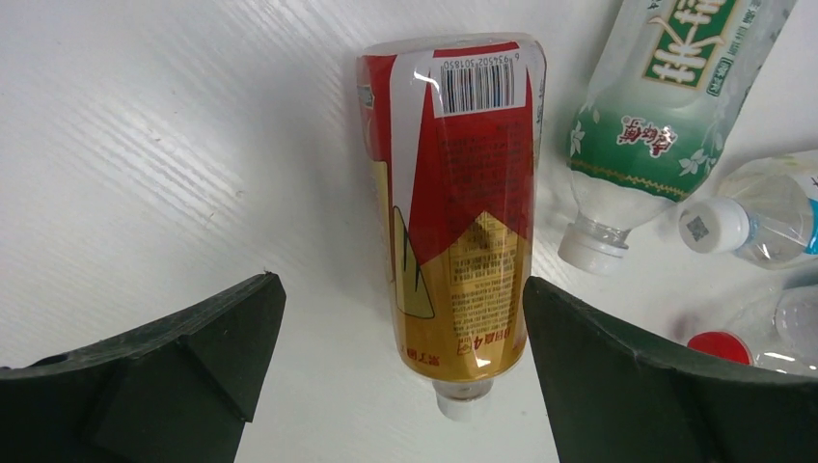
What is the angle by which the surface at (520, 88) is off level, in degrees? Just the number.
11
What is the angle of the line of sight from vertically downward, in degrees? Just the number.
24
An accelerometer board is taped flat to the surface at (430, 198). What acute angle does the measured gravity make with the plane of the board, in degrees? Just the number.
66
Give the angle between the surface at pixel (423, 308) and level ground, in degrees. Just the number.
44
